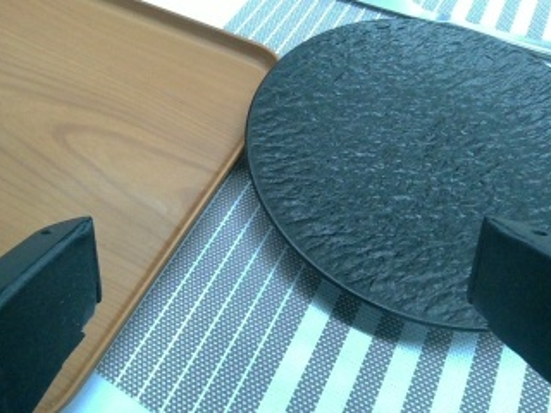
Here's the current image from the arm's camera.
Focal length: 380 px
sensor-to-spot at (x=224, y=393) distance: 6.8 inches
the spot at (x=21, y=367) distance from the spot at (x=136, y=286): 5.3 inches
measured distance the spot at (x=238, y=183) to the spot at (x=422, y=272): 4.4 inches
distance the spot at (x=224, y=393) to the spot at (x=352, y=83): 7.8 inches
extra depth of the spot at (x=238, y=183) over the spot at (x=136, y=286): 1.4 inches
less depth (the spot at (x=297, y=193) vs the spot at (x=21, y=367)): the spot at (x=21, y=367)
